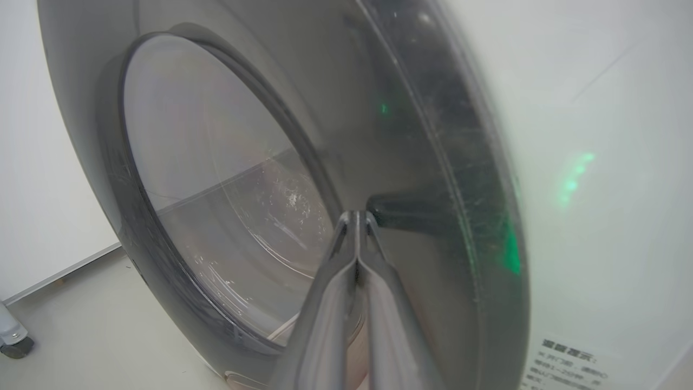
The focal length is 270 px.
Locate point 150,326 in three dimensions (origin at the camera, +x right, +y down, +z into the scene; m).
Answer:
(-0.511, 0.306, 0.687)

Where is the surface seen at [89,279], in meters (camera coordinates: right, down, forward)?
(-0.867, 0.237, 0.875)

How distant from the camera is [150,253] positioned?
1.049ft

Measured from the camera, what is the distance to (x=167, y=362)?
0.593m

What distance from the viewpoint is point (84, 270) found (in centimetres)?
92.1

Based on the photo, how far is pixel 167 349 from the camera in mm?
623

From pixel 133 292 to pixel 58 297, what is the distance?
25.8 cm

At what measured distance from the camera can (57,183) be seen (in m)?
0.747

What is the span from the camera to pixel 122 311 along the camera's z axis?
74.0 cm

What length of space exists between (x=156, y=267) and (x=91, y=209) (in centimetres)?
76.1

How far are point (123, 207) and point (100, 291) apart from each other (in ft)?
2.568

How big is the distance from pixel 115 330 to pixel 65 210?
40.5cm

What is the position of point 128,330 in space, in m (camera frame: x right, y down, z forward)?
(-0.566, 0.316, 0.678)

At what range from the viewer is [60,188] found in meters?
0.754

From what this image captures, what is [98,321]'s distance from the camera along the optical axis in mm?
708

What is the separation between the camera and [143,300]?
2.532 feet

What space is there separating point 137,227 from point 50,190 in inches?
29.41
